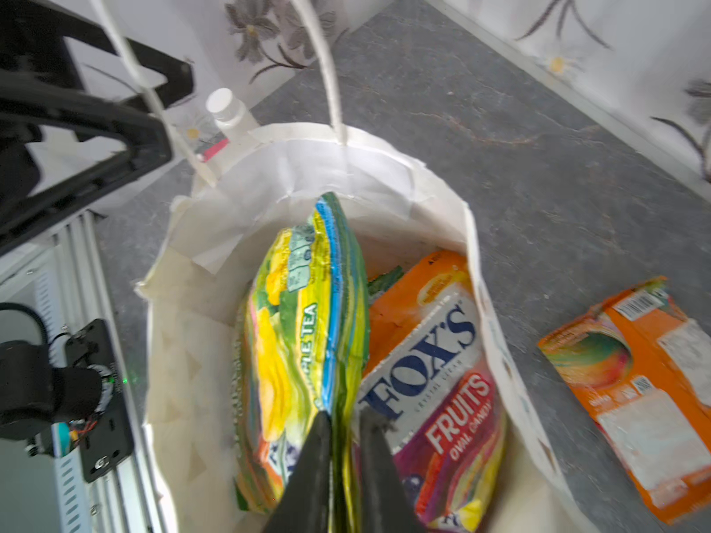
<question>More than 10 cm between the camera and point x=626, y=405? Return a boolean.</question>
<answer>true</answer>
<question>What's the camera's distance to point x=267, y=366?</question>
<answer>approx. 12.9 cm</answer>
<question>Range to point x=673, y=165?</question>
<answer>approx. 37.4 cm</answer>
